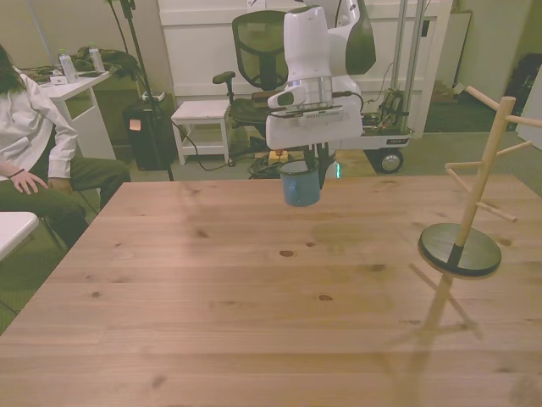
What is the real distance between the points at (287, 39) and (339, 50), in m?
0.12
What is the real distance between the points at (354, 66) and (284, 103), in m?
0.17
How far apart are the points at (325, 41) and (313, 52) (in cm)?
3.5
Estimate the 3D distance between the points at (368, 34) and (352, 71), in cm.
7.3
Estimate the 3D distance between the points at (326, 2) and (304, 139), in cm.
36.2
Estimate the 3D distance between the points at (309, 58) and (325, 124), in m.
0.13
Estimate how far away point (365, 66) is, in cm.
68.1
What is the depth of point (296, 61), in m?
0.62
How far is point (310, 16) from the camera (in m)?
0.59
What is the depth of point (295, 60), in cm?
62.2
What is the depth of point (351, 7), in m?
0.71
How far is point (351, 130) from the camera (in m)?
0.68
